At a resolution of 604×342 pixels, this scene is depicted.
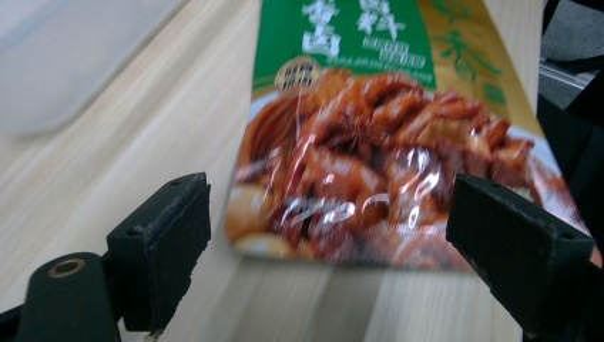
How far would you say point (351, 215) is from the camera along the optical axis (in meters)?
0.132

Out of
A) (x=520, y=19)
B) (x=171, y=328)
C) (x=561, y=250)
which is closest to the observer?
(x=561, y=250)

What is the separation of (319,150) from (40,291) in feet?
0.351

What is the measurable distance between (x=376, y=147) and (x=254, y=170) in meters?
0.057

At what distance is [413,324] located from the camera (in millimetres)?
125

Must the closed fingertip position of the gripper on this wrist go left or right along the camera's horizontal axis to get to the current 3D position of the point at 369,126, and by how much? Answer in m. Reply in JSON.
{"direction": "right", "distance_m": 0.023}

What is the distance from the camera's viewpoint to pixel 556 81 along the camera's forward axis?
1.174m

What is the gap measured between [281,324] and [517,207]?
0.300ft

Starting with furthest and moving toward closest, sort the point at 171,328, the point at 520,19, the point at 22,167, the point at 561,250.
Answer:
the point at 520,19
the point at 22,167
the point at 171,328
the point at 561,250

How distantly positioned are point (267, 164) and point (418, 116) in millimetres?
80

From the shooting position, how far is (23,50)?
0.534ft

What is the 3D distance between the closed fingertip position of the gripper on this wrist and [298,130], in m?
0.043

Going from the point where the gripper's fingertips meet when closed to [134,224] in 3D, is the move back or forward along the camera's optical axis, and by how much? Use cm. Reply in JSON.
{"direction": "back", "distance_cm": 4.7}

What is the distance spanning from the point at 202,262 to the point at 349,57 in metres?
0.127

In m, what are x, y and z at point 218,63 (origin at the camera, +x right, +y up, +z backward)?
(-0.048, 0.061, -0.176)

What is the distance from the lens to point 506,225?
7.4 centimetres

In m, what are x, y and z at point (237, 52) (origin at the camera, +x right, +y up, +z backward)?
(-0.038, 0.070, -0.181)

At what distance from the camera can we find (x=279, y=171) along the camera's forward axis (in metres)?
0.138

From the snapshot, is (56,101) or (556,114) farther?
(556,114)

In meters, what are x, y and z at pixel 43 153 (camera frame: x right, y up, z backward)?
(-0.119, 0.008, -0.141)

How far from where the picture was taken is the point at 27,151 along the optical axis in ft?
0.460

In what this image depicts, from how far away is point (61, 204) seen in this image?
13.1 cm

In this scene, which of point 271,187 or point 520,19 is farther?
point 520,19

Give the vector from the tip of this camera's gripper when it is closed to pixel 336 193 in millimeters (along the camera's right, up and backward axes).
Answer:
(6, -2, -21)

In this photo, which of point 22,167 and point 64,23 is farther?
point 64,23

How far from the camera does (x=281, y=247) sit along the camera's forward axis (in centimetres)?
12.9
